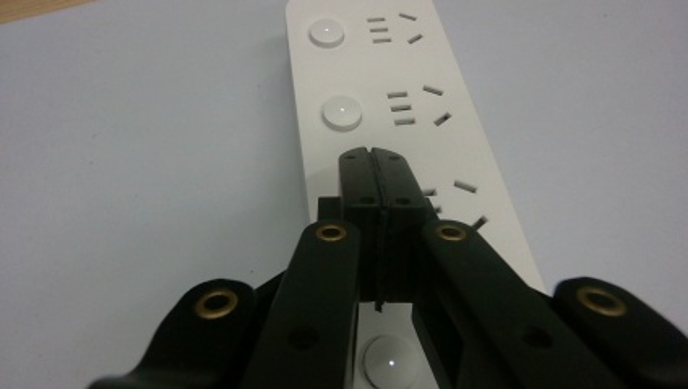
**Question:** Of the power strip at pixel (369, 98) and the surface at (318, 235), which one is farther from the camera?
**Answer:** the power strip at pixel (369, 98)

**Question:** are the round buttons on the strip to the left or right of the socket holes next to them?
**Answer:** left

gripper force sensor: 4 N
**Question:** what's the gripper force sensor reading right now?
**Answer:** the gripper force sensor reads 4 N.

**Question:** Work out which of the surface at (83, 123) and the surface at (583, 68) is closer to the camera.
**Answer:** the surface at (83, 123)

**Question:** Estimate the distance from the camera to the surface at (458, 33). [meters] A rough figure will do.
**Answer:** roughly 0.20 meters

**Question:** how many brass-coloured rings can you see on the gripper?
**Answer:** four rings

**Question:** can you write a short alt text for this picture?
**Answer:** a black robot gripper hovers over a white power strip on a pale surface.

**Question:** Judge whether the surface at (86, 305) lies more than 0.06 meters away from the camera. Reply YES or NO.
**Answer:** YES

